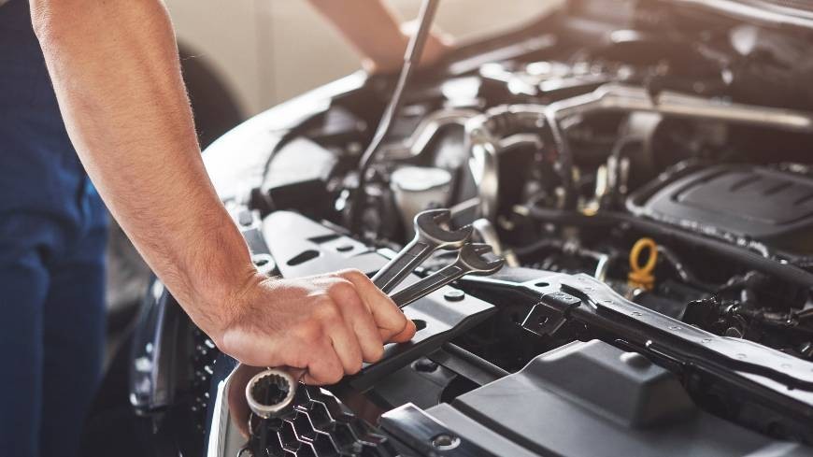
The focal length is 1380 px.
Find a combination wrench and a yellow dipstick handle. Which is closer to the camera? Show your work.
Combination wrench: pixel (420, 249), depth ≈ 98.1 cm
Yellow dipstick handle: pixel (647, 268), depth ≈ 109.5 cm
Compare the depths: 98.1 < 109.5
Closer: combination wrench
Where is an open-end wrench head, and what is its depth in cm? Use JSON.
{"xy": [437, 231], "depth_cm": 99.2}
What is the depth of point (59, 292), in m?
1.308
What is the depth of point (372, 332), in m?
0.885
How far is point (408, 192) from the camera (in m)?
1.210
